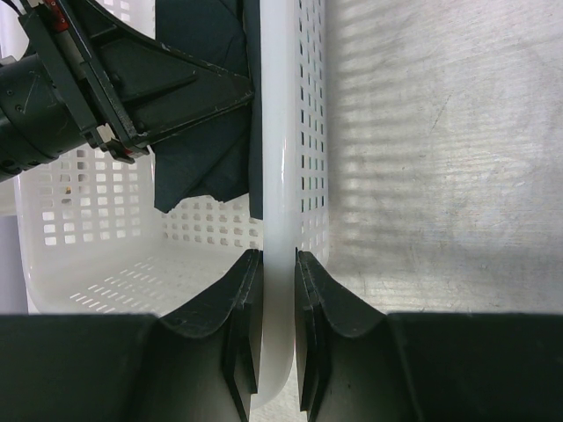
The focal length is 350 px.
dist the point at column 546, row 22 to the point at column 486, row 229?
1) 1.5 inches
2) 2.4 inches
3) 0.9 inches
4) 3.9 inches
4
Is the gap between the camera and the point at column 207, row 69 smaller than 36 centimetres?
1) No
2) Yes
2
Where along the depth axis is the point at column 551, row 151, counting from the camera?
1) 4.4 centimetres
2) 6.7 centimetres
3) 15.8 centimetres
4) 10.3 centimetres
3
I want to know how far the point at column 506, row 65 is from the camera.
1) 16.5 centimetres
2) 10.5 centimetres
1
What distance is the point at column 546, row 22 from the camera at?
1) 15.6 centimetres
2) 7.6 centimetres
1
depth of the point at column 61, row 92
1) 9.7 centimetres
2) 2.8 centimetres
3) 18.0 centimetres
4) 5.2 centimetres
3
